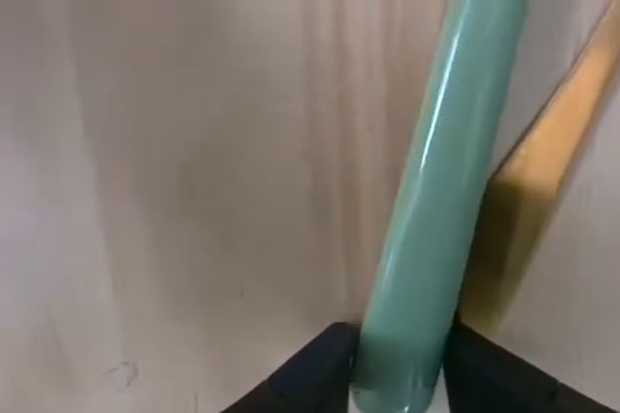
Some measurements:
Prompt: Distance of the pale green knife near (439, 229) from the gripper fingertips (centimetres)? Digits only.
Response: 4.1

